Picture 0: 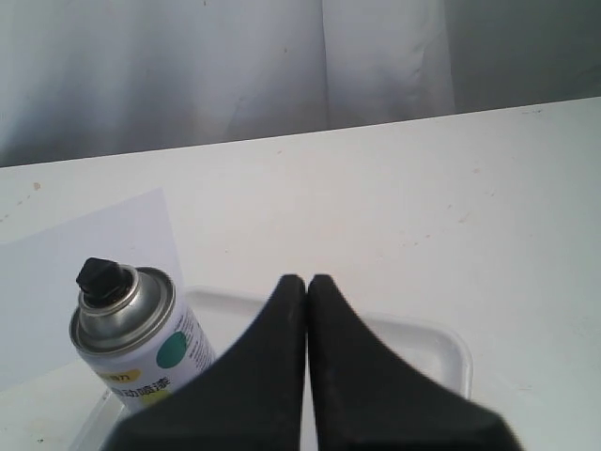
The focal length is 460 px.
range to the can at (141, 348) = 237 mm
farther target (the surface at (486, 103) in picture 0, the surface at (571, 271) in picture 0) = the surface at (486, 103) in picture 0
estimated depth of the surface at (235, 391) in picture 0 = 65 mm
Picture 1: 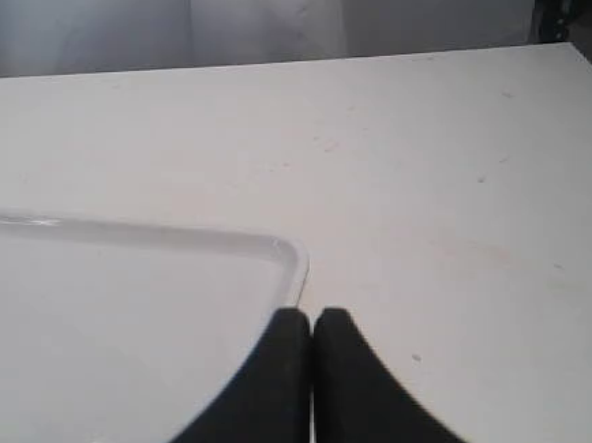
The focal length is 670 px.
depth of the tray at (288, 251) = 425 mm
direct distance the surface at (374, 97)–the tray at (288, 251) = 253 mm
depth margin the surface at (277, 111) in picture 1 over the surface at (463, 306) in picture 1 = 220 mm
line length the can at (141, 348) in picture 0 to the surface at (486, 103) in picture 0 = 673 mm
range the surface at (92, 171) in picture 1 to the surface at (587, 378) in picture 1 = 377 mm
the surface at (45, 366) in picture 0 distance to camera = 395 mm
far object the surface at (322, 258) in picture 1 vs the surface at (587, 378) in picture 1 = the surface at (322, 258) in picture 1
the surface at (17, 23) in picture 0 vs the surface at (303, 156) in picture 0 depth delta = 86 mm
